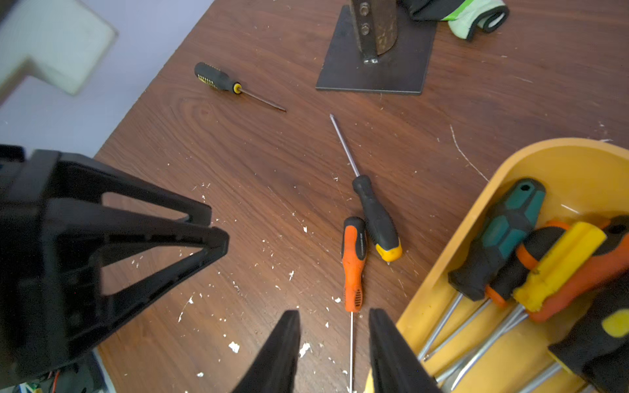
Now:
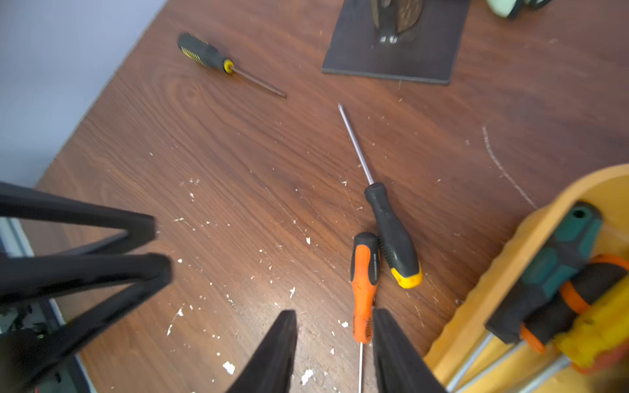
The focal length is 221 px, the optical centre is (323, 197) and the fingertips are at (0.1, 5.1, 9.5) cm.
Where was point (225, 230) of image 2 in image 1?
[232, 225]
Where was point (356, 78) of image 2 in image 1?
[345, 92]
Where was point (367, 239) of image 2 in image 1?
[354, 221]
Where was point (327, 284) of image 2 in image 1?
[322, 266]
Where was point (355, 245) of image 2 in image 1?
[344, 227]
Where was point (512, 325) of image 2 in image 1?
[477, 283]
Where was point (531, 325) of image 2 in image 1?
[495, 285]
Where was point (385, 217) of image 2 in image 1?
[369, 202]
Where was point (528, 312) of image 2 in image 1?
[490, 272]
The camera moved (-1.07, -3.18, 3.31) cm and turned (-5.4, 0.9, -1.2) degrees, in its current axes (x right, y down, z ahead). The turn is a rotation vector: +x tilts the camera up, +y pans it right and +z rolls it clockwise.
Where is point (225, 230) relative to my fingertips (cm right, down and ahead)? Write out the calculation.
Match in image 1: (232, 225)
Lens distortion: small
With the camera's turn undone = (232, 225) rotated by (5.4, -0.9, 1.2) degrees = (228, 202)
Disparity in y = 202 - 230 = -28 px
Pixels from centre = 202 - 197 = 5 px
Depth = (focal length × move down - pixels from centre × move ahead) / disparity = (221 × (-3.18) - 5 × 3.31) / (-28) = (-702.78 - 16.55) / (-28) = -719.33 / (-28) = 25.7 cm
Right of the camera ≈ -11.6 cm
Down from the camera ≈ 3.6 cm
From the fingertips = (right, down, depth) - fingertips = (-11.6, 3.6, 25.7) - (0.1, 5.1, 9.5) = (-11.7, -1.5, 16.2) cm
Between the fingers? no
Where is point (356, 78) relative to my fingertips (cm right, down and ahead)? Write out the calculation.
Match in image 1: (345, 92)
Lens distortion: small, but non-square pixels can throw off triangulation
Estimated depth ≈ 25.9 cm
Right of the camera ≈ 3.8 cm
Down from the camera ≈ -13.1 cm
From the fingertips = (right, down, depth) - fingertips = (3.8, -13.1, 25.9) - (0.1, 5.1, 9.5) = (3.7, -18.2, 16.4) cm
Between the fingers? no
